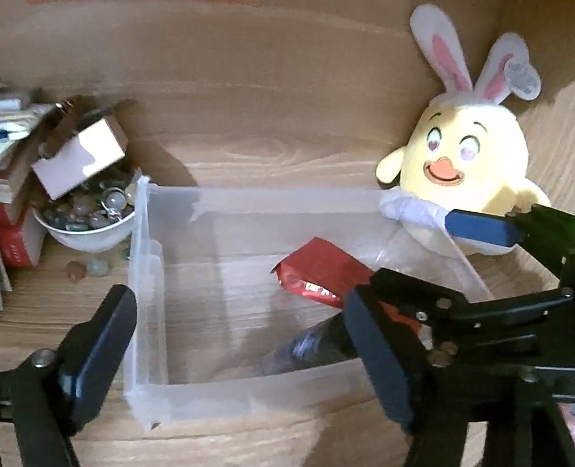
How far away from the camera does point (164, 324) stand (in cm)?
24.2

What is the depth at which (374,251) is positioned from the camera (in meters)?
0.361

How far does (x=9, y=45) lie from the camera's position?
18.4cm

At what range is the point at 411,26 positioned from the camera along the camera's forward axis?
30.4 centimetres

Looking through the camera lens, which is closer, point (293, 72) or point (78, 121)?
point (78, 121)

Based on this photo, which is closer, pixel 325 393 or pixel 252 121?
pixel 325 393

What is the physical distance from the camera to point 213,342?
9.58 inches

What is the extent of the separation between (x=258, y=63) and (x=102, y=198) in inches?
7.36

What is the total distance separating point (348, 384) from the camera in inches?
7.93

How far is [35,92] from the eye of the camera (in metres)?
0.219

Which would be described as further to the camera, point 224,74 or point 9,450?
point 224,74

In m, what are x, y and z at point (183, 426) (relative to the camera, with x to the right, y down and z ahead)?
(-0.063, 0.128, 0.190)

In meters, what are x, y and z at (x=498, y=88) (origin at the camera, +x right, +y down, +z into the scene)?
(0.245, -0.153, 0.305)

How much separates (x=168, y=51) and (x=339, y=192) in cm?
19.6

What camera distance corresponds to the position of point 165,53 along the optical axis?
25.2cm

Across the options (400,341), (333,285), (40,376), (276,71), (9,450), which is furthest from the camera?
(276,71)

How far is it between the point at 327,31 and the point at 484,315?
28.6 cm

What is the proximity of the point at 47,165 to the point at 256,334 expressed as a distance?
20.9 centimetres

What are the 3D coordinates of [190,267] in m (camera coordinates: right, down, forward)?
(-0.084, 0.031, 0.289)

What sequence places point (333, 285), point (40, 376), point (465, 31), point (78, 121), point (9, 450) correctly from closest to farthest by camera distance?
point (40, 376), point (9, 450), point (78, 121), point (333, 285), point (465, 31)

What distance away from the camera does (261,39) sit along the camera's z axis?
0.274m

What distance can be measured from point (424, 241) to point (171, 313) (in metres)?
0.238

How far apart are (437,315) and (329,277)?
0.147 metres
